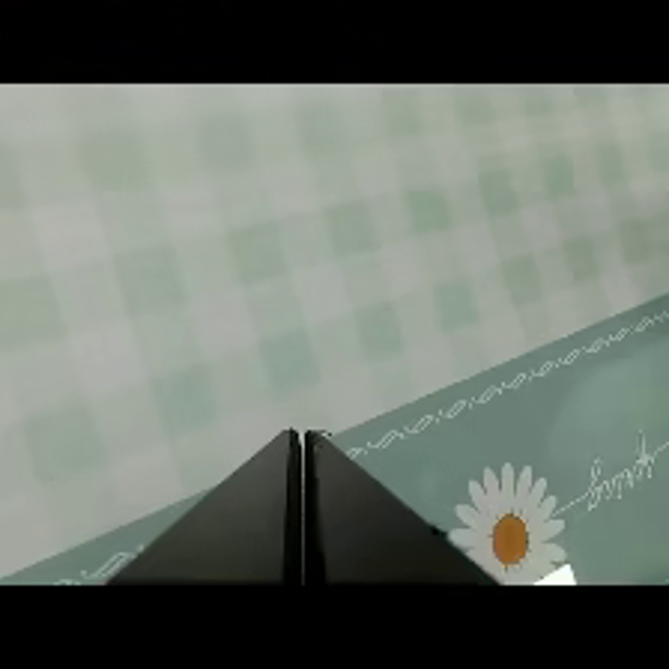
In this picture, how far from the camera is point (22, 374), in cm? 40.5 centimetres or so.
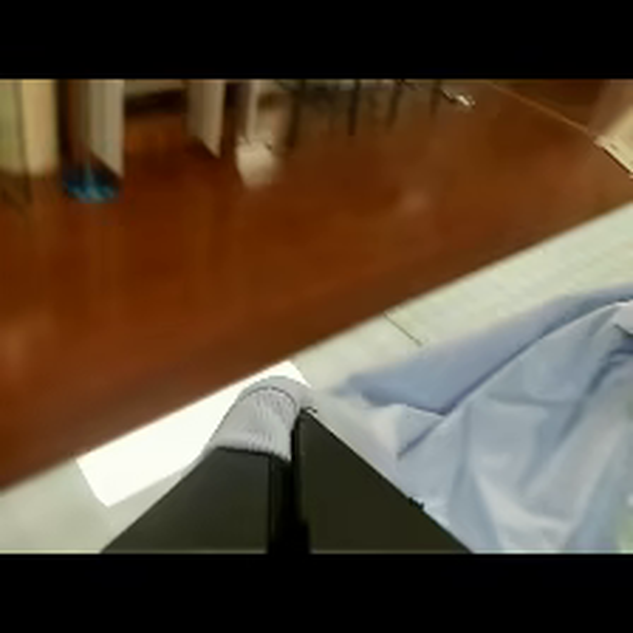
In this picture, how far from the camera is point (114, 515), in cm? 76.2 centimetres or so.
